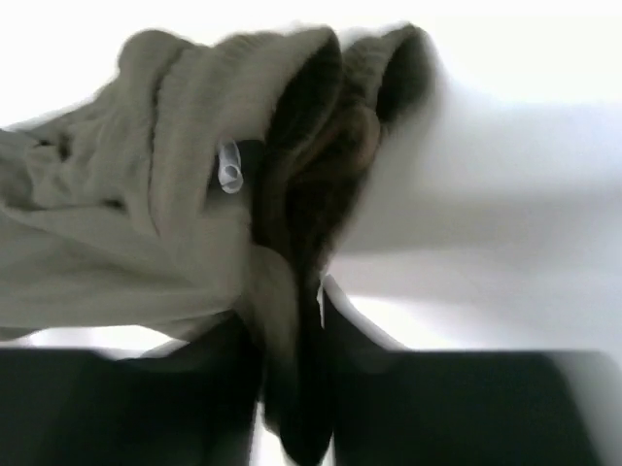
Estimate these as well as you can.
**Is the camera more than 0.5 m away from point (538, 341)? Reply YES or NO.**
NO

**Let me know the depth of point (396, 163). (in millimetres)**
approximately 220 mm

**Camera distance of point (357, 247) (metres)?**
approximately 0.256 m

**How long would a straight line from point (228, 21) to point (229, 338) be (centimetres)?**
approximately 22.1 cm

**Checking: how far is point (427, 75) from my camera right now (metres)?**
approximately 0.194 m

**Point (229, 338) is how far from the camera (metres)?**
approximately 0.085 m

